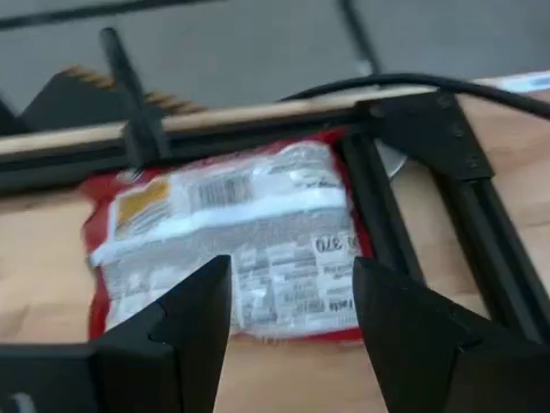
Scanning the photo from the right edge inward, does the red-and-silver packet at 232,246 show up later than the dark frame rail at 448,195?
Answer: Yes.
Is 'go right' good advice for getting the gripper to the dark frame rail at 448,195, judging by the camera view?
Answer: Yes.
